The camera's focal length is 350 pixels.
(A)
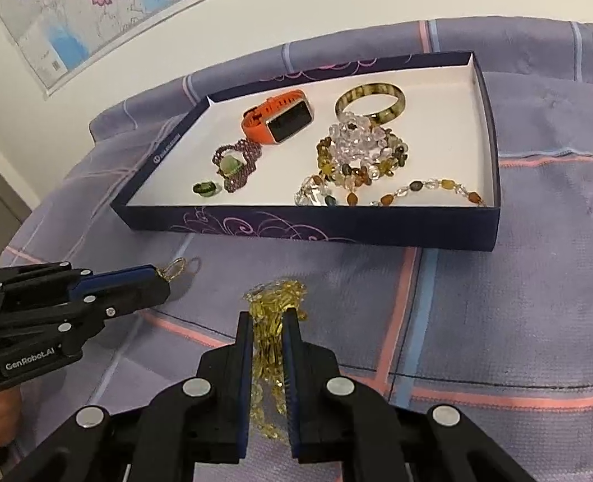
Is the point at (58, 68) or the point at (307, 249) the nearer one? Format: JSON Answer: {"answer": "point at (307, 249)"}
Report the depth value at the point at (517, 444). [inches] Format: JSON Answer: {"answer_in": 3.7}
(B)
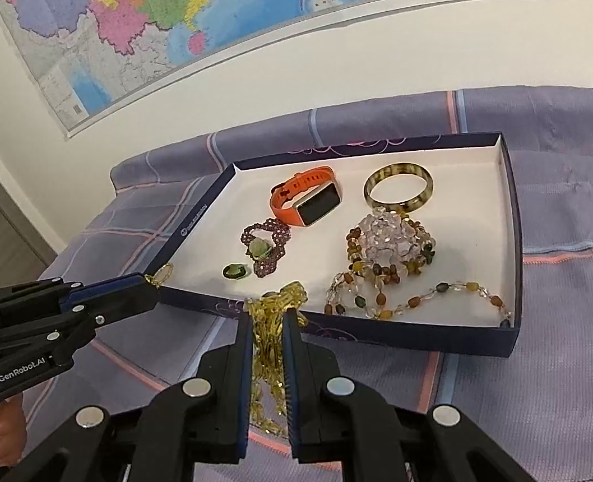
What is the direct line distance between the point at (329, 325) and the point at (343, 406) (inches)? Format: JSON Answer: {"answer_in": 5.2}
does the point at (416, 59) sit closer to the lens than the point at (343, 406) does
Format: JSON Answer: {"answer": false}
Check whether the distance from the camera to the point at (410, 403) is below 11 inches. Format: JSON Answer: {"answer": true}
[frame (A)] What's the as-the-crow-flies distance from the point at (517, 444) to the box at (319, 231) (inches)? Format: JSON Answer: {"answer_in": 5.9}
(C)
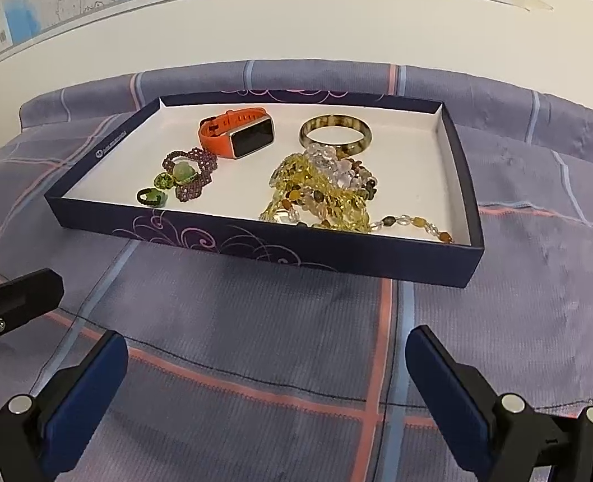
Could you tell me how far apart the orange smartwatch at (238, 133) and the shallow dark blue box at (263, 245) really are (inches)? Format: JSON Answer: {"answer_in": 4.7}
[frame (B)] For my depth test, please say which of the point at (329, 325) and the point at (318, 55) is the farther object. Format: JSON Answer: {"answer": "point at (318, 55)"}
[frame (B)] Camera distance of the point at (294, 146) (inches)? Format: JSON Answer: {"answer_in": 16.5}
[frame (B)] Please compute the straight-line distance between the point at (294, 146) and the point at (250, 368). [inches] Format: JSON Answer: {"answer_in": 14.3}
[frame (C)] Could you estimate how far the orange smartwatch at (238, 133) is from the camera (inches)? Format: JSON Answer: {"answer_in": 10.2}
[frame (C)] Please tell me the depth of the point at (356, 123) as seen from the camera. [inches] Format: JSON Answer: {"answer_in": 11.6}
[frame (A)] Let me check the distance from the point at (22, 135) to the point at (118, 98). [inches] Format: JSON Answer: {"answer_in": 24.2}
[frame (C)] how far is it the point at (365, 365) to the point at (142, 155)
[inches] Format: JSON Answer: {"answer_in": 10.5}
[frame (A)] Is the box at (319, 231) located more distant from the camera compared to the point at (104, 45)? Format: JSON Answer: {"answer": false}
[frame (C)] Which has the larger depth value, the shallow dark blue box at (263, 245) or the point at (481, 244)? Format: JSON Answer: {"answer": "shallow dark blue box at (263, 245)"}
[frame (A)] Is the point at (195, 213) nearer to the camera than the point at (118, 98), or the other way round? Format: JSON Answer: {"answer": "point at (195, 213)"}
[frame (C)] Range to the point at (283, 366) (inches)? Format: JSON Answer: {"answer_in": 5.8}
